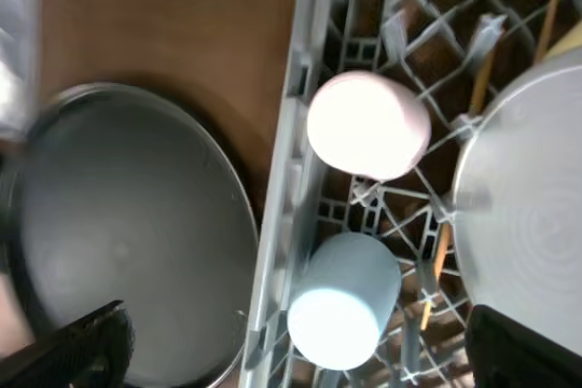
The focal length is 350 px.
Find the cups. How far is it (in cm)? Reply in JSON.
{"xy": [306, 350], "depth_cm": 21.4}
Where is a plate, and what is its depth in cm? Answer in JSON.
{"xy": [558, 216], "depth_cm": 17.3}
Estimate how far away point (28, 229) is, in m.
0.441
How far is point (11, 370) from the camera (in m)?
0.059
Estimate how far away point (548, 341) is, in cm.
7.1
